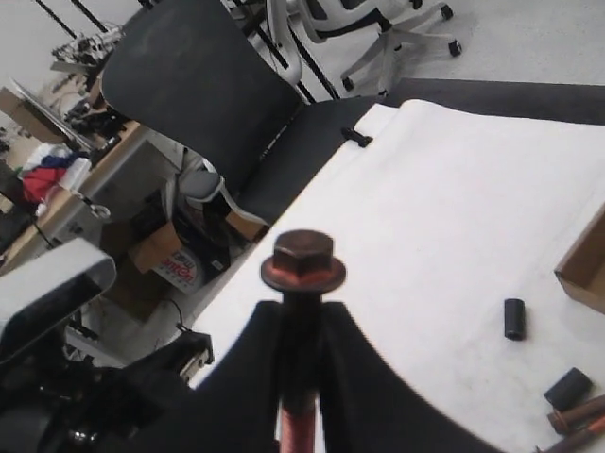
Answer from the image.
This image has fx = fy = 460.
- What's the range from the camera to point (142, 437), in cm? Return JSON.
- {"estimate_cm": 6.3}
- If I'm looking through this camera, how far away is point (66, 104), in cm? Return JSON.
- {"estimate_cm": 262.8}
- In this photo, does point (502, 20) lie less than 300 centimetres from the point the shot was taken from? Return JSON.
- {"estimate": true}
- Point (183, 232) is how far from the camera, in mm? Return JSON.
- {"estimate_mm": 2059}
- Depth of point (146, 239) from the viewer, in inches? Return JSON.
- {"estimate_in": 77.7}
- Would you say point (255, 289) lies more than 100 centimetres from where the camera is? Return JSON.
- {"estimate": false}
